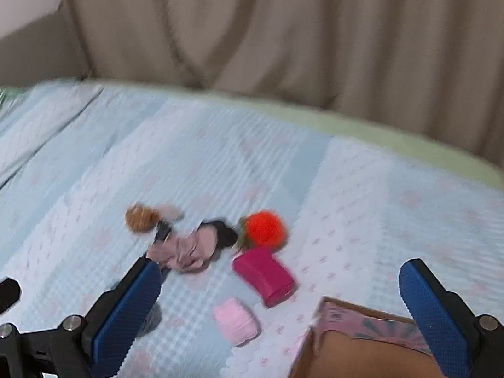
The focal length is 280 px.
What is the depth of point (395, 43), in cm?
65.7
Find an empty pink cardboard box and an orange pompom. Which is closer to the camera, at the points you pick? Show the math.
Empty pink cardboard box: pixel (358, 372), depth ≈ 33.2 cm
Orange pompom: pixel (262, 228), depth ≈ 48.6 cm
Compare the depths: 33.2 < 48.6
Answer: empty pink cardboard box
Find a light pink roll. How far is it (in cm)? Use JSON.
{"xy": [234, 320], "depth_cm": 39.0}
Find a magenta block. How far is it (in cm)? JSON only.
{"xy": [264, 276], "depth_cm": 42.6}
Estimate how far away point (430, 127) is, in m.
0.759
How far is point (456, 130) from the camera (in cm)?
73.3
